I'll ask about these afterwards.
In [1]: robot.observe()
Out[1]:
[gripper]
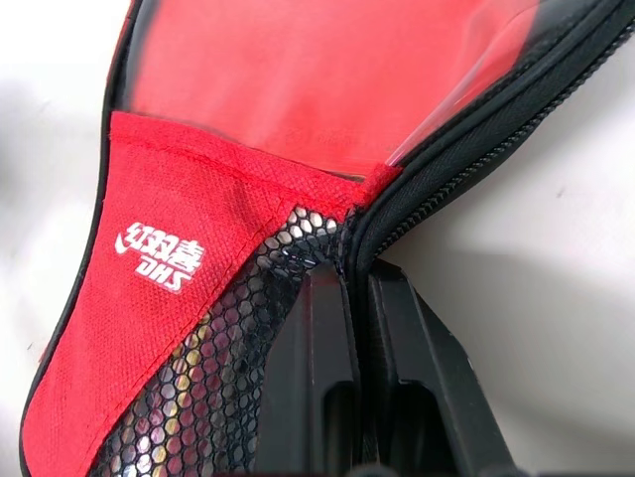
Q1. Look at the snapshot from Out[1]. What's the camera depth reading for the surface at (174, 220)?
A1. 115 mm from the camera.

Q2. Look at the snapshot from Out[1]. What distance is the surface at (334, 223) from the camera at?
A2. I'd estimate 94 mm.

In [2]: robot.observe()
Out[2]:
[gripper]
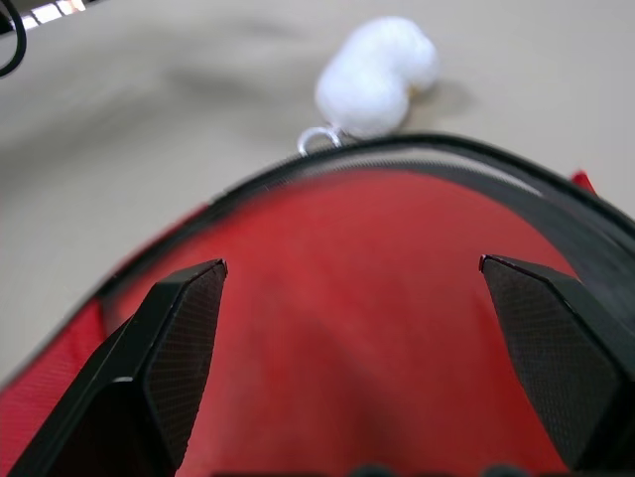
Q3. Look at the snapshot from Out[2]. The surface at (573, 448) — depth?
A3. About 66 mm.

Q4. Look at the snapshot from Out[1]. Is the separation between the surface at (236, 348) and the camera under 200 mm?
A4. yes

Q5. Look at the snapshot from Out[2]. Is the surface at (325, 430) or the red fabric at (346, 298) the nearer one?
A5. The surface at (325, 430) is closer to the camera.

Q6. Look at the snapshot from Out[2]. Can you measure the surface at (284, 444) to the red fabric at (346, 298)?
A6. The distance is about 42 mm.

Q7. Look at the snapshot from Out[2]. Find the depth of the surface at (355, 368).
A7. Estimated at 103 mm.

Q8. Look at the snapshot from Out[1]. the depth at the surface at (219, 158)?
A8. 115 mm.

